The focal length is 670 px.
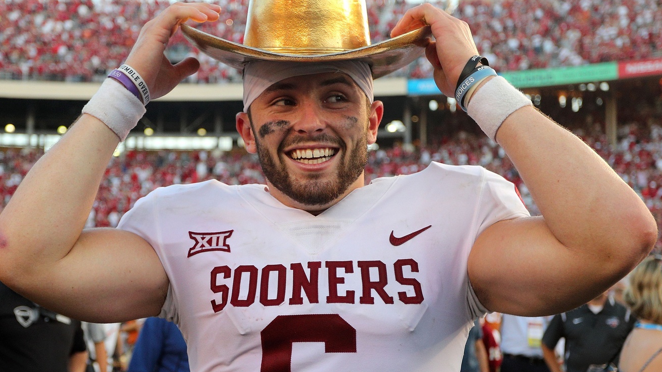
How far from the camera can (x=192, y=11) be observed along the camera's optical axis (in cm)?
206

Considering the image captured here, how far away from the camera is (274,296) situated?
1.85 metres

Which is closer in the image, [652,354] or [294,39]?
[294,39]

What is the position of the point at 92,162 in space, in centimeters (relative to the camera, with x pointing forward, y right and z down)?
(184, -66, -7)

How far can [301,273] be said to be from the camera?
1.88 meters

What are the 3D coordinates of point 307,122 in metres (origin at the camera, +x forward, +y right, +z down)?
(1.97, -0.07, -0.19)

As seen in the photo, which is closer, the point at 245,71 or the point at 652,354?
the point at 245,71

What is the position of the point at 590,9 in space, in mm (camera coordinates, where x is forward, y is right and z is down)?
(24134, 9310, -6342)

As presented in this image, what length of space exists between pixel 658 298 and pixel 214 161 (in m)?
20.9

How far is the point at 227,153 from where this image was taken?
25034 millimetres

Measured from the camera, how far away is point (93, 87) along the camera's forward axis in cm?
2413

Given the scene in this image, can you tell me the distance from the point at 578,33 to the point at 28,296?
948 inches

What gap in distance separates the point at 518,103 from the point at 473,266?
460 millimetres

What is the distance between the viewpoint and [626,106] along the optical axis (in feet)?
79.8

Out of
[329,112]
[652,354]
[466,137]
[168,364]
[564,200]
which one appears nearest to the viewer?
[564,200]

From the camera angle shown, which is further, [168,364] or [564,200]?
[168,364]

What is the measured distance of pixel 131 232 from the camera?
6.57ft

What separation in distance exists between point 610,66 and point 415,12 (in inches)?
875

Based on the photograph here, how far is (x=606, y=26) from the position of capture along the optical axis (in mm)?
23254

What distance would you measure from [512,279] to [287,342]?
621 millimetres

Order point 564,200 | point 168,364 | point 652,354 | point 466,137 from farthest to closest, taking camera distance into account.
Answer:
point 466,137 > point 168,364 > point 652,354 > point 564,200

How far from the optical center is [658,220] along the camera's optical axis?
16.9 m

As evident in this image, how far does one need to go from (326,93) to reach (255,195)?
1.29 feet
